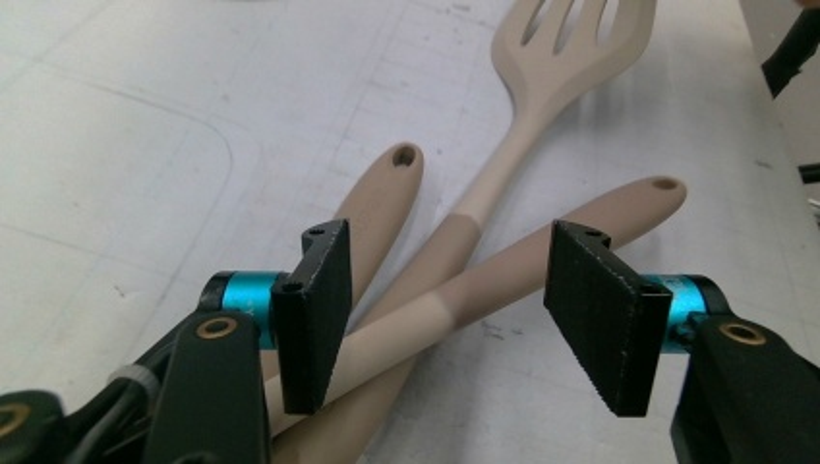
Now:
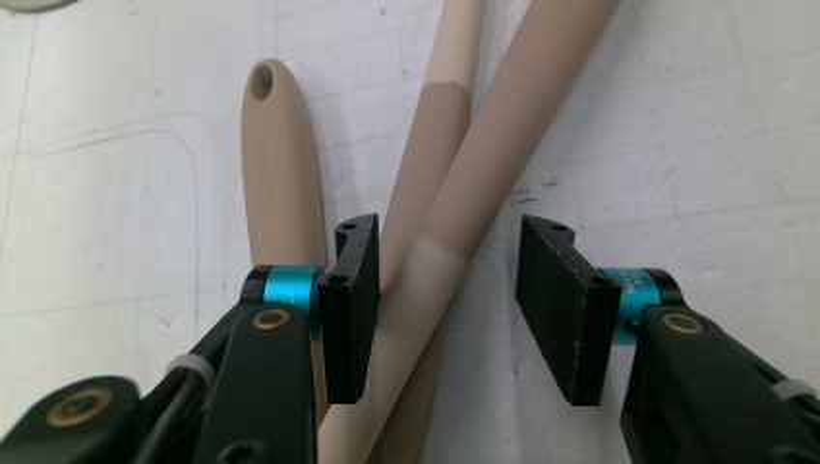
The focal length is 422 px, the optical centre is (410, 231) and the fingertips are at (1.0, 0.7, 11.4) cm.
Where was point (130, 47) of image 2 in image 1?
[218, 51]
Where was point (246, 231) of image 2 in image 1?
[254, 248]
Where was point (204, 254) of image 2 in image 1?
[200, 248]
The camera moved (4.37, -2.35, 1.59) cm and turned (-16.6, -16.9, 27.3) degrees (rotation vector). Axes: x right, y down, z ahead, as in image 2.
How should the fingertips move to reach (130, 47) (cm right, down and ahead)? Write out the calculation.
Match in image 1: (218, 51)
Lens distortion: small
With the camera's turn undone = (218, 51) rotated by (16.6, 16.9, -27.3) degrees = (246, 10)
Parallax in x = 246 - 130 = 116 px
Pixels from centre = 246 - 410 = -164 px
Depth = (focal length * move right - pixels from centre * move ahead) / parallax = (422 * 4.37 - (-164) * 1.59) / 116 = (1844.14 - (-260.76)) / 116 = 2104.9 / 116 = 18.1 cm
Right of the camera ≈ -12.2 cm
Down from the camera ≈ -8.0 cm
From the fingertips = (right, down, depth) - fingertips = (-12.2, -8.0, 18.1) - (1.0, 0.7, 11.4) = (-13.2, -8.7, 6.7) cm
Between the fingers? no
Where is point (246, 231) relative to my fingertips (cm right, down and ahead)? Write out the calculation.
Match in image 1: (254, 248)
Lens distortion: small
With the camera's turn undone = (254, 248) rotated by (16.6, 16.9, -27.3) degrees = (376, 169)
Parallax in x = 376 - 246 = 130 px
Pixels from centre = 376 - 410 = -34 px
Depth = (focal length * move right - pixels from centre * move ahead) / parallax = (422 * 4.37 - (-34) * 1.59) / 130 = (1844.14 - (-54.06)) / 130 = 1898.2 / 130 = 14.6 cm
Right of the camera = (x - centre x) * depth / focal length = (246 - 410) * 14.6 / 422 = -5.7 cm
Down from the camera = (y - centre y) * depth / focal length = (231 - 231) * 14.6 / 422 = 0.0 cm
From the fingertips = (right, down, depth) - fingertips = (-5.7, 0.0, 14.6) - (1.0, 0.7, 11.4) = (-6.7, -0.7, 3.2) cm
Between the fingers? no
